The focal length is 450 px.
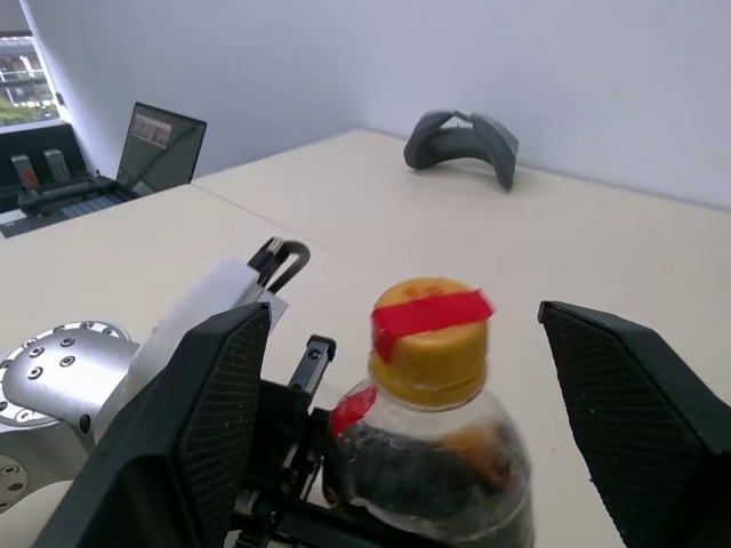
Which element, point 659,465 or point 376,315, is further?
point 376,315

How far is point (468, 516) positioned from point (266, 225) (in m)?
0.464

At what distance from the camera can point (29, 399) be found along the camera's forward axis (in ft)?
0.571

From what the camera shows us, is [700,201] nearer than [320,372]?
No

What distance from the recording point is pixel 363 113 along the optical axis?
0.820m

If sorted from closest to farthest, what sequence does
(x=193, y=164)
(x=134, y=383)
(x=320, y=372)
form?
(x=134, y=383) → (x=320, y=372) → (x=193, y=164)

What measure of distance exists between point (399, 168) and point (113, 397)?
56.6 centimetres

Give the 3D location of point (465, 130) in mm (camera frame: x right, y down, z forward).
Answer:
(144, -200, 634)

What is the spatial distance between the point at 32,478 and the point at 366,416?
0.517ft

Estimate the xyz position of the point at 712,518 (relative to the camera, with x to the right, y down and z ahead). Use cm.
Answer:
(4.7, 3.3, 6.0)

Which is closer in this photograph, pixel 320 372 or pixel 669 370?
pixel 669 370

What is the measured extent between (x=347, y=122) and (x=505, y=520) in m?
0.814

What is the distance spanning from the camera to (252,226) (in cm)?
53.4

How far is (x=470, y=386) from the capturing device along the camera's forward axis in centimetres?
9.7

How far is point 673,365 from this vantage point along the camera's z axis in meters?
0.070

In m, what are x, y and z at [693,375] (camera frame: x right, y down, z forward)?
(0.050, 0.015, 0.068)

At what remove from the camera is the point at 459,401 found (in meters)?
0.099

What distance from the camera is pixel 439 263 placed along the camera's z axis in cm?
45.6

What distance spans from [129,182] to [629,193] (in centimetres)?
89.1

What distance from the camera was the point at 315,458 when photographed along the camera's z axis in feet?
0.521

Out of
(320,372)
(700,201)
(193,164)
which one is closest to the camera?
(320,372)

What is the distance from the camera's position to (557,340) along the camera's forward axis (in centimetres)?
9.6

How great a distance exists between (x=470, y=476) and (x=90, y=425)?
0.143 meters
